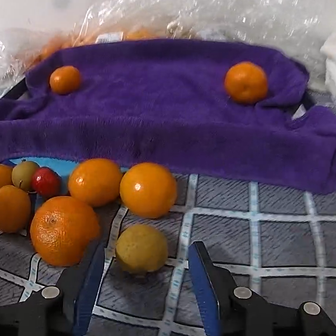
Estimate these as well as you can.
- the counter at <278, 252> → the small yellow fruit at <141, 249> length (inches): 3.1
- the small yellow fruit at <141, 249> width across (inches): 1.0
